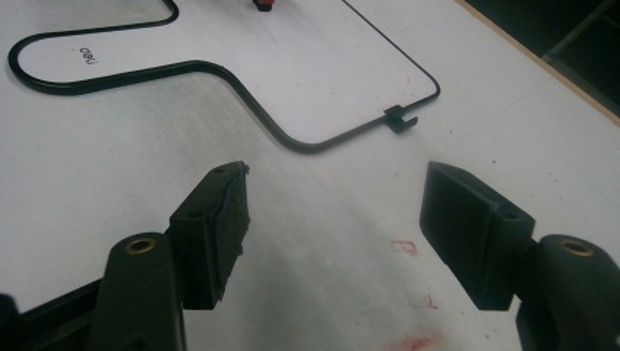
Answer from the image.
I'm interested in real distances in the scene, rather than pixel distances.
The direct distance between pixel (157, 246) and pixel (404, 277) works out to 12 cm.
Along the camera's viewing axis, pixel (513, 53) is 37 cm out.
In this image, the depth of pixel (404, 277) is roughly 15 cm.
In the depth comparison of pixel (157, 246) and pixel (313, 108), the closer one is pixel (157, 246).
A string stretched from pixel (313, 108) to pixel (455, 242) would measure 13 cm.
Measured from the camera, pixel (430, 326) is 14 cm away.
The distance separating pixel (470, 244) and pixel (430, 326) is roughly 8 cm.
